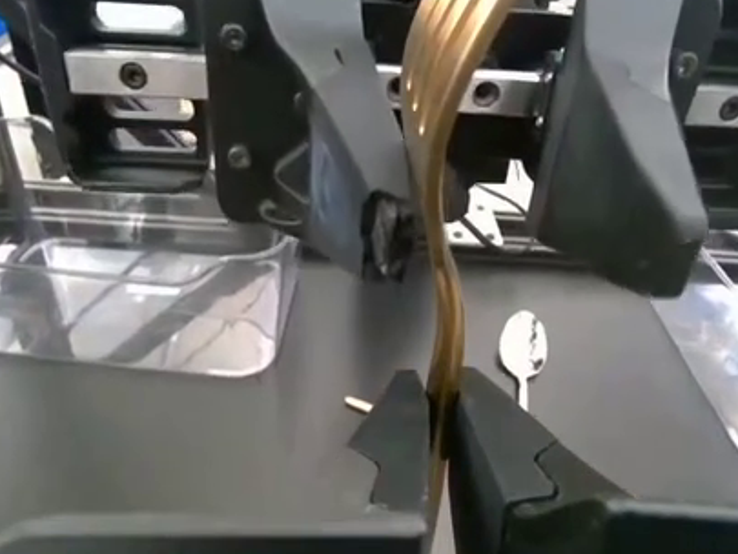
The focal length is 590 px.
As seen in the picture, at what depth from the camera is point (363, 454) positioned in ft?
0.230

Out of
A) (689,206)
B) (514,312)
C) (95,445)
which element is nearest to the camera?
(689,206)

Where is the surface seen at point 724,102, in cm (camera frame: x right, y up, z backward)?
(8.8, 4.3, -14.6)

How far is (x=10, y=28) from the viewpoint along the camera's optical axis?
422 mm

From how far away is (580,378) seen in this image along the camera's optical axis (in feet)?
1.421

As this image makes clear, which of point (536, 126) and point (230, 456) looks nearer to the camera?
point (536, 126)

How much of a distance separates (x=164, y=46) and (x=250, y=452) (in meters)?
0.270

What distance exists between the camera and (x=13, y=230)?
479 mm

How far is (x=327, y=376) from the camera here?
1.358 feet

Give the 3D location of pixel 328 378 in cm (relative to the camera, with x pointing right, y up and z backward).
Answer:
(-2.8, -7.1, -41.2)

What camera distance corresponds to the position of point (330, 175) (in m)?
0.100

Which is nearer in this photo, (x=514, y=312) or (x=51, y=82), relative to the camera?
(x=51, y=82)

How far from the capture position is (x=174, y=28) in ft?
0.457

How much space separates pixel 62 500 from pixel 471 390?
309 millimetres

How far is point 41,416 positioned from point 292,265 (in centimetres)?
22.4

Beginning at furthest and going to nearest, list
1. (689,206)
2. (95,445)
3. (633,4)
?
(95,445)
(633,4)
(689,206)

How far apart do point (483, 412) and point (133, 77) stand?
111 mm

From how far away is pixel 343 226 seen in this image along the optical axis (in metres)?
0.095

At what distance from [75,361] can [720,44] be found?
16.04 inches

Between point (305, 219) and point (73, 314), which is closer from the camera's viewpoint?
point (305, 219)

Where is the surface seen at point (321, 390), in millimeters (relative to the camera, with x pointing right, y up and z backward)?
(-32, -78, -402)

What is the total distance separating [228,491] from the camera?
13.05 inches

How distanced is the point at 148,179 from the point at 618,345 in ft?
1.356
